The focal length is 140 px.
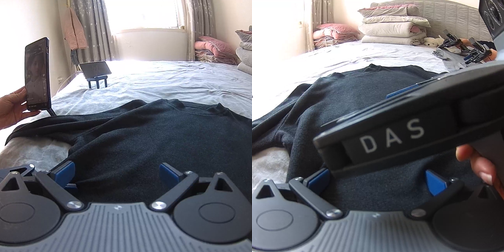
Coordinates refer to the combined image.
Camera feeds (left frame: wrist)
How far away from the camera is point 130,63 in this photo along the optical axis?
1180 millimetres

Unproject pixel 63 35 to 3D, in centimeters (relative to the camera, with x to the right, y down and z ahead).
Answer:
(-95.7, -144.2, 179.2)

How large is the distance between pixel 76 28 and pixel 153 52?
4.154ft

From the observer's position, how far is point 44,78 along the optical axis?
241 millimetres

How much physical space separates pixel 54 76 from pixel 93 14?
3.686ft

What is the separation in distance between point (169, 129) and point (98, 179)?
0.165 metres

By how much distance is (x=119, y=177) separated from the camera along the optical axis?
0.182 metres

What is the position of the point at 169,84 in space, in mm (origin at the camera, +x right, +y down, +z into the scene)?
(181, -174, 562)

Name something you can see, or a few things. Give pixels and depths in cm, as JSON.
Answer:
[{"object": "dark charcoal sweater", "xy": [163, 139], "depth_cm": 24.7}, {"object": "pale grey bed sheet", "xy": [163, 77], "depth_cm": 66.6}, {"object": "pink garment", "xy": [76, 31], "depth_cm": 163.0}]

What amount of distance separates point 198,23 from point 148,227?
2.738 metres

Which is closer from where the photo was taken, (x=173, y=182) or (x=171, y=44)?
(x=173, y=182)

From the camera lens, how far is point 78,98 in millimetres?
473

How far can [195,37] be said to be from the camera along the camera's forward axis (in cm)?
186.2

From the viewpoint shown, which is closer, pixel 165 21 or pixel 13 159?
pixel 13 159

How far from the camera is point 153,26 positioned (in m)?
2.003

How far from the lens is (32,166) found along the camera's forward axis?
0.154 metres

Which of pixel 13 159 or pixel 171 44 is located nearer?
pixel 13 159

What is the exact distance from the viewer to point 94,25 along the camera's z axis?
1.741 meters
